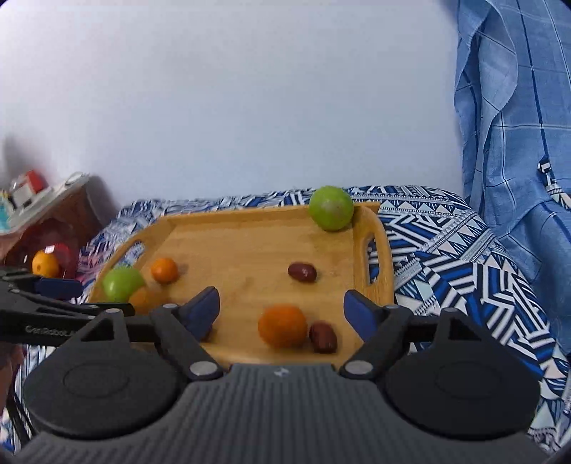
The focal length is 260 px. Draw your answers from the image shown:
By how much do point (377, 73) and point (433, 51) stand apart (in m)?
0.131

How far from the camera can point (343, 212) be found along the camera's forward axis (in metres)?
0.325

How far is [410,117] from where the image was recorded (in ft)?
1.478

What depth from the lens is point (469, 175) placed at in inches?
18.23

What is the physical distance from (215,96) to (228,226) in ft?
0.930

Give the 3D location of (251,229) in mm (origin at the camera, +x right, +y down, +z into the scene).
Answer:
(-46, 3, 389)

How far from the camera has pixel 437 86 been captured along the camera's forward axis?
403 millimetres

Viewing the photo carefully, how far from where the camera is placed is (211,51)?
0.433 meters

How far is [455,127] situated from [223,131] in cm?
49.1

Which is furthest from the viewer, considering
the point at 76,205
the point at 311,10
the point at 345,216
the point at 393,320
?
the point at 76,205

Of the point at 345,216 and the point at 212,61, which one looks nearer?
the point at 345,216

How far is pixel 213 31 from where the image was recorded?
408 mm

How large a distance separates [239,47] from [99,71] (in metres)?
0.381

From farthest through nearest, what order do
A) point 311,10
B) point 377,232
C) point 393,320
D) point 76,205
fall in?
point 76,205, point 311,10, point 377,232, point 393,320

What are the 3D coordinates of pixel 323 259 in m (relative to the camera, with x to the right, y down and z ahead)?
(0.048, 0.038, 0.307)

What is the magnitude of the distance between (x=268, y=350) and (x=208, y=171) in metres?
0.467

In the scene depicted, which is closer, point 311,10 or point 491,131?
point 491,131

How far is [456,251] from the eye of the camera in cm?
29.2

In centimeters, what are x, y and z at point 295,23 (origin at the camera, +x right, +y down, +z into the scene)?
(2.3, -37.7, 38.6)

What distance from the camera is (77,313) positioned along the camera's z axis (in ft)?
0.421

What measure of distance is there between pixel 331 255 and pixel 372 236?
0.053 meters

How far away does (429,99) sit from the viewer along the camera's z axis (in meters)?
0.422

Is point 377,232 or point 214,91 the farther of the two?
point 214,91
